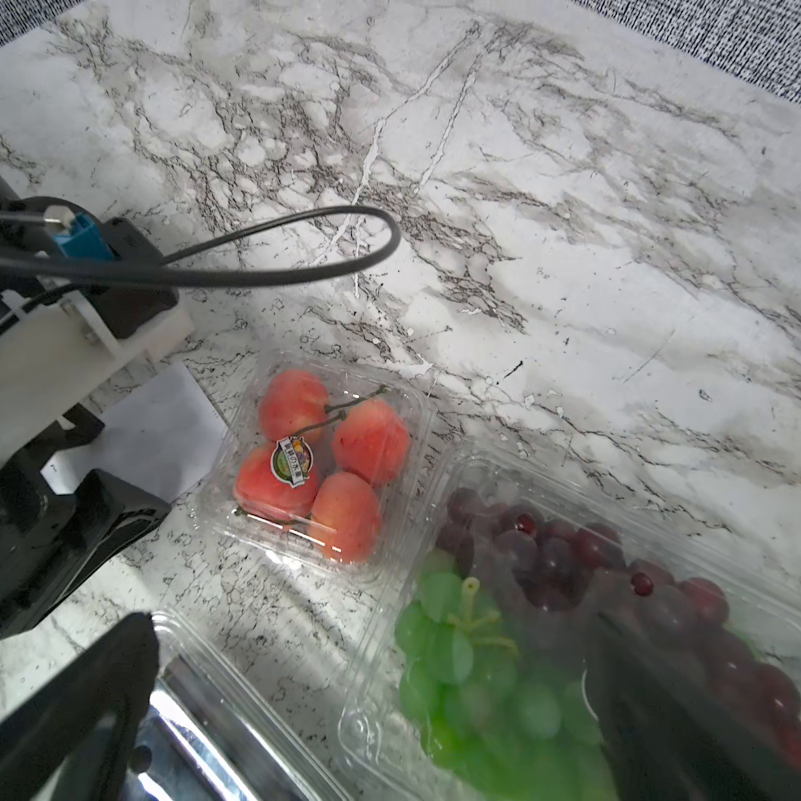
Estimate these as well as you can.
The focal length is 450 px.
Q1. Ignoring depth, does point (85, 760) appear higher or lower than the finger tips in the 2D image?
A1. In the 2D image, point (85, 760) appears lower than the finger tips.

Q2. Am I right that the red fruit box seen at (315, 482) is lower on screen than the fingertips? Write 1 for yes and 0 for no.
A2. 0.

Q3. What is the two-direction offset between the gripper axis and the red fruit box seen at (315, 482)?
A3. Move 31mm to the left and 56mm down.

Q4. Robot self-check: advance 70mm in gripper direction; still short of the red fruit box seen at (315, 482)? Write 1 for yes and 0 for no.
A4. 1

